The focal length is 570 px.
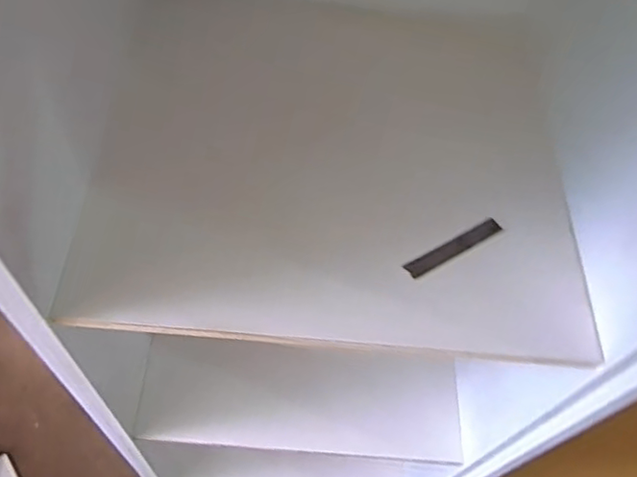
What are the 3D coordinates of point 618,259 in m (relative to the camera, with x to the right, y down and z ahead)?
(0.300, 0.021, 0.605)

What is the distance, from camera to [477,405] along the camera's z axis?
1.017 m

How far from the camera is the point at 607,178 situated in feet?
2.056

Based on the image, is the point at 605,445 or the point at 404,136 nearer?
the point at 404,136

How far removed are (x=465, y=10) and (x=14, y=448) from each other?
7.751ft

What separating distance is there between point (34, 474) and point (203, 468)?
1075mm

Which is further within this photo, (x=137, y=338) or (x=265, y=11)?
(x=137, y=338)

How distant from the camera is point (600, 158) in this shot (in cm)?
63.8

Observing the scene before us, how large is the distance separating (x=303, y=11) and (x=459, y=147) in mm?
286

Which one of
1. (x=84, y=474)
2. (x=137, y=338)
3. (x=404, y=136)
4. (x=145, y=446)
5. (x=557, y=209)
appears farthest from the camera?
(x=84, y=474)

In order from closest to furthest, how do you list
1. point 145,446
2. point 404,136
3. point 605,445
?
point 404,136
point 145,446
point 605,445

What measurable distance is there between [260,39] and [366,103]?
0.571 feet

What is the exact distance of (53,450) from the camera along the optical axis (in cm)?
222.9

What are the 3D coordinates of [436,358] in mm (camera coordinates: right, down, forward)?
(229, 235, 1146)

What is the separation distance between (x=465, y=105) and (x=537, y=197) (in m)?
0.160

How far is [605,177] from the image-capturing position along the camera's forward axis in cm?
63.1

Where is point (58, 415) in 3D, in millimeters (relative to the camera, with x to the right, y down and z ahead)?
(-1087, 737, 2310)

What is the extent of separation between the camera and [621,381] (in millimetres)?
600

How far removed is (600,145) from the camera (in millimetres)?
639

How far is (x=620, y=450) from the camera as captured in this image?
1670 millimetres

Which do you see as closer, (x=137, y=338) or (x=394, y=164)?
(x=394, y=164)

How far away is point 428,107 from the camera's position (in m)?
0.824

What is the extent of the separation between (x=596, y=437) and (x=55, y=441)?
1954 mm
